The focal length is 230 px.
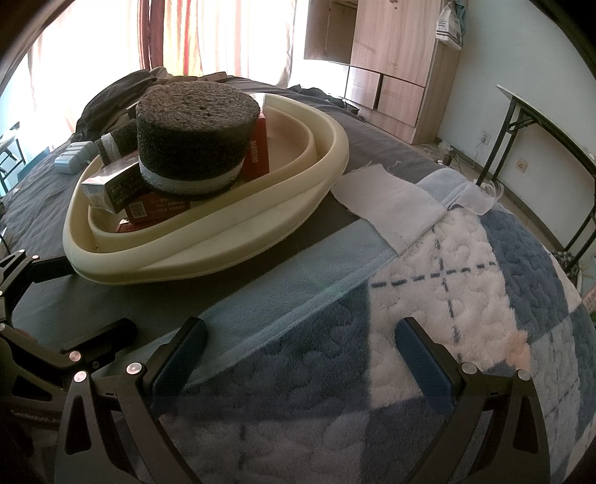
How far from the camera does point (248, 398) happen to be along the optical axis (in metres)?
0.071

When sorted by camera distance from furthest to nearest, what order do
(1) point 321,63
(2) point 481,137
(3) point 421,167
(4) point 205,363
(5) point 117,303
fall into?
(1) point 321,63 → (2) point 481,137 → (3) point 421,167 → (5) point 117,303 → (4) point 205,363

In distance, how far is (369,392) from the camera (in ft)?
0.230

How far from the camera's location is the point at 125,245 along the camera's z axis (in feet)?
0.297

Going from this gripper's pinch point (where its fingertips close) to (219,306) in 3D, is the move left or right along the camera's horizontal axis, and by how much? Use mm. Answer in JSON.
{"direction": "left", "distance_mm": 37}

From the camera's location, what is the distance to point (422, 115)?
1.101 m

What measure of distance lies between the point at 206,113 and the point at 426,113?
1.533 m

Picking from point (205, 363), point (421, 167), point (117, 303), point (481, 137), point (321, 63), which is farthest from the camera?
point (321, 63)

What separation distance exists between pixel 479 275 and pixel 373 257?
61 mm

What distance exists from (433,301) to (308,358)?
59 millimetres

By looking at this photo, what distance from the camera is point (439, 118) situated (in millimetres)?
1189

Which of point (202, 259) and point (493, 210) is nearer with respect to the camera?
point (202, 259)

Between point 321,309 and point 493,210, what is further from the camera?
point 493,210

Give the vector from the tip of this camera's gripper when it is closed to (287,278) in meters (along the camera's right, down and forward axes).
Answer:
(-0.007, -0.024, -0.028)

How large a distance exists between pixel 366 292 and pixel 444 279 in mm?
41

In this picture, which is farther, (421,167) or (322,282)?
(421,167)

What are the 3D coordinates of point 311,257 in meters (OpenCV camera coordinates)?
(0.005, 0.004, 0.107)

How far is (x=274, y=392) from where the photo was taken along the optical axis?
0.072m

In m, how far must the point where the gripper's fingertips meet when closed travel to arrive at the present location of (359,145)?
0.139

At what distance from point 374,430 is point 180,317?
3.86 inches

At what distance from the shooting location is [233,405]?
2.73 inches

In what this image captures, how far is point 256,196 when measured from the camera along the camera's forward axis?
10.5 centimetres

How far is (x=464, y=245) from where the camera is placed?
0.105 m

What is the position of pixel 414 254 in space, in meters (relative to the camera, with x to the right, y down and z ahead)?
(0.056, 0.003, 0.104)

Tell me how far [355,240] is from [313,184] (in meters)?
0.035

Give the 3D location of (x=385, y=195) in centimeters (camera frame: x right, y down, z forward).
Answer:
(5.2, -3.3, 13.2)

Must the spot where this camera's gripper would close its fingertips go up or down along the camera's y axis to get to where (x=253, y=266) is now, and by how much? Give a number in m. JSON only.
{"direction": "up", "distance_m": 0.028}
